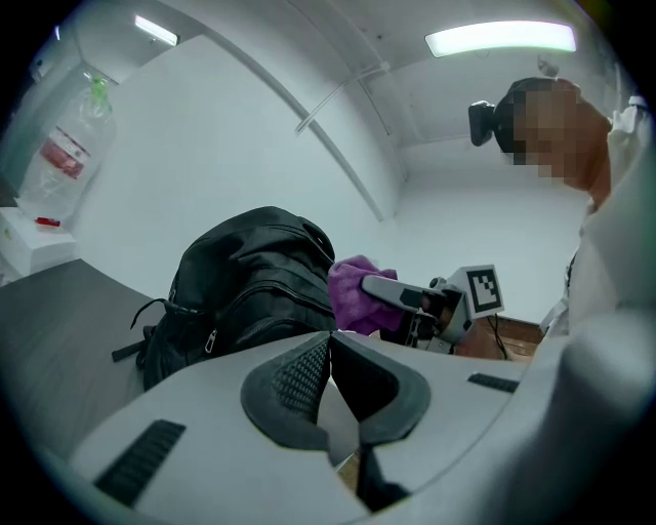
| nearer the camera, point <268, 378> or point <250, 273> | point <268, 378> |
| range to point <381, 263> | 1621 mm |
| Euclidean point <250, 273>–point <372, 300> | 167 mm |
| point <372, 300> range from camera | 190 mm |
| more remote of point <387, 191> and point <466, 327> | point <387, 191> |
